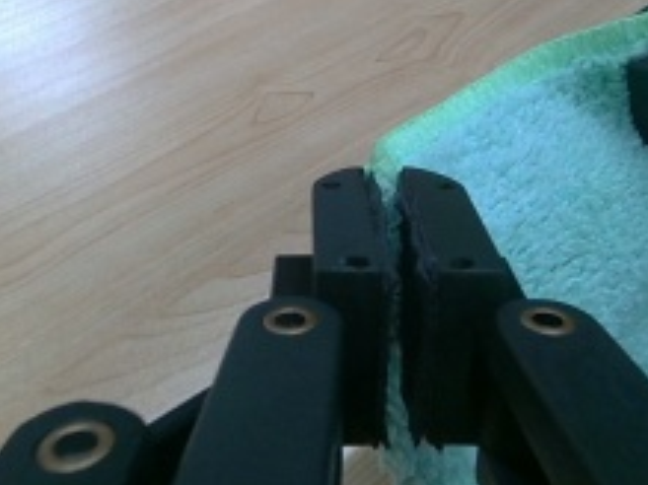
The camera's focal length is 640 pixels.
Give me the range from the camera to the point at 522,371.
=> approximately 6.5 centimetres
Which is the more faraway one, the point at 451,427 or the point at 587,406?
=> the point at 451,427
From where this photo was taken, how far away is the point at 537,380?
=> approximately 6.3 centimetres
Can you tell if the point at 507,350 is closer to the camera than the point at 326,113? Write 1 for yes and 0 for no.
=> 1
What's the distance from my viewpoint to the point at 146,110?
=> approximately 26.2 centimetres
